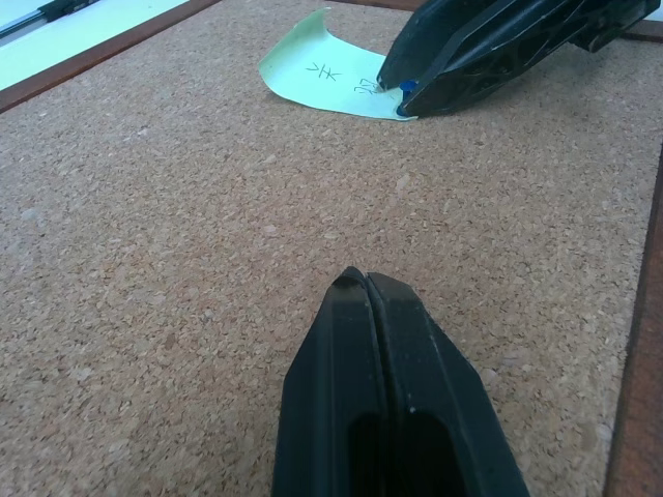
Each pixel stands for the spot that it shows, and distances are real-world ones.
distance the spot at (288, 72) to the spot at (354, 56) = 3 cm
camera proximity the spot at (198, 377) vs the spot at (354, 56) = the spot at (198, 377)
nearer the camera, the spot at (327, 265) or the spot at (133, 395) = the spot at (133, 395)
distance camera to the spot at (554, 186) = 13 cm
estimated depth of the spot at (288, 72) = 18 cm
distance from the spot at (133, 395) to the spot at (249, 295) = 4 cm
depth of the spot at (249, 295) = 11 cm
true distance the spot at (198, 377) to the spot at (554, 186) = 12 cm
